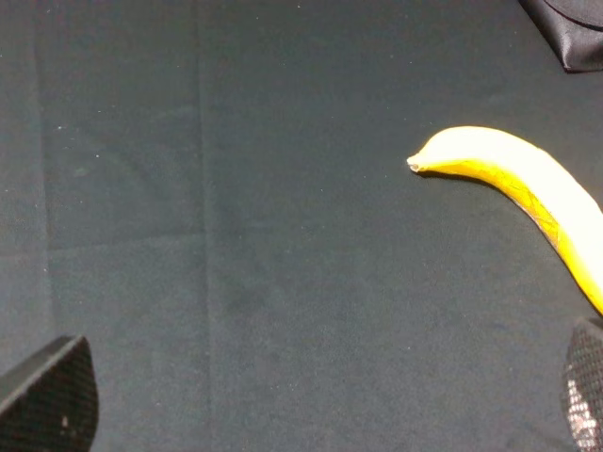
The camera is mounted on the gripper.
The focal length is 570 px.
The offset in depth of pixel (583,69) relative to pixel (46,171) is 6.3 centimeters.
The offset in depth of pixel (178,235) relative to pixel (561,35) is -9.0 centimeters.
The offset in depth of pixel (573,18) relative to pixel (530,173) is 8.9 centimeters.
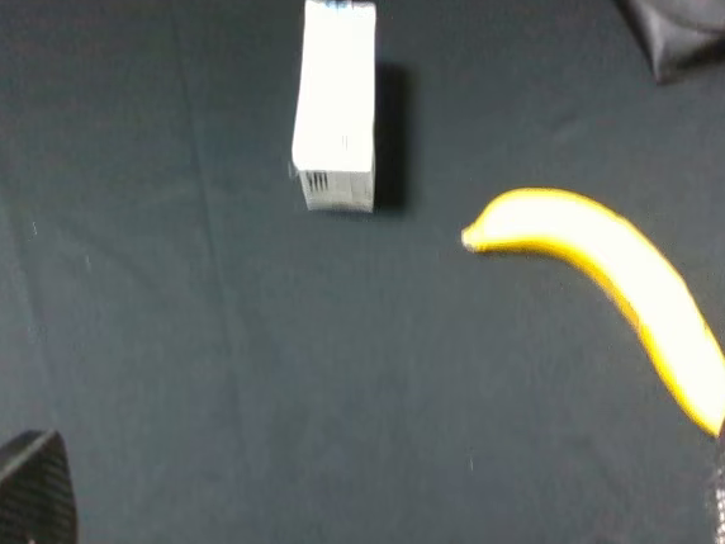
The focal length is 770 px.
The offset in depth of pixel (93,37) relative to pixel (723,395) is 8.8 centimeters.
